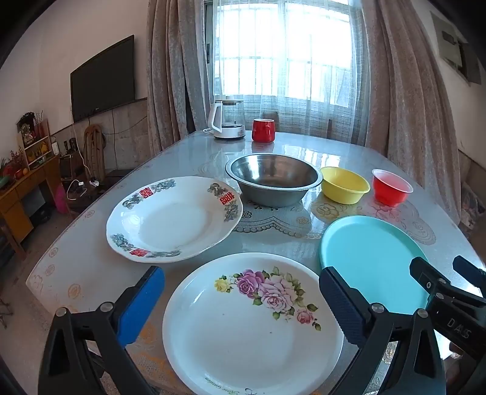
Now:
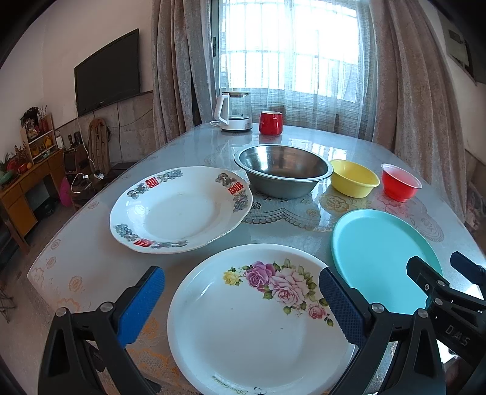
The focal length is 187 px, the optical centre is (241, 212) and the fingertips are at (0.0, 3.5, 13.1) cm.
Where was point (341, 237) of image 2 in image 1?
[330, 244]
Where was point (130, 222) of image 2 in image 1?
[126, 232]
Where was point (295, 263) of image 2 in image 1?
[283, 271]
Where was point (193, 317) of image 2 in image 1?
[187, 322]
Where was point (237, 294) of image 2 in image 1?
[228, 301]
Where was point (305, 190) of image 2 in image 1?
[295, 199]
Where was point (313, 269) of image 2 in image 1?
[301, 277]
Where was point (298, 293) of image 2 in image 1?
[286, 299]
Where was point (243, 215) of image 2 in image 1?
[234, 225]
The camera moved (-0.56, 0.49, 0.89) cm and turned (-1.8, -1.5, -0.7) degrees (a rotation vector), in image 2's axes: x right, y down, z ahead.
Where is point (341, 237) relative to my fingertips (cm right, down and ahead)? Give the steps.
Same point in image 1: (330, 244)
Lens distortion: too large to triangulate
Depth ≈ 22.2 cm
Right of the camera ≈ 13.3 cm
Down from the camera ≈ 3.4 cm
Offset = (right, down, depth) - fingertips = (13.3, 3.4, 22.2) - (0.0, 3.5, 13.1) = (13.3, -0.1, 9.1) cm
Would closing now pinch that exact spot? no
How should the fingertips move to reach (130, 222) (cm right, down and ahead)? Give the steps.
Same point in image 1: (126, 232)
Lens distortion: too large to triangulate
Depth ≈ 21.5 cm
Right of the camera ≈ -14.7 cm
Down from the camera ≈ 1.4 cm
Offset = (right, down, depth) - fingertips = (-14.7, 1.4, 21.5) - (0.0, 3.5, 13.1) = (-14.7, -2.1, 8.4) cm
Would closing now pinch that exact spot? no
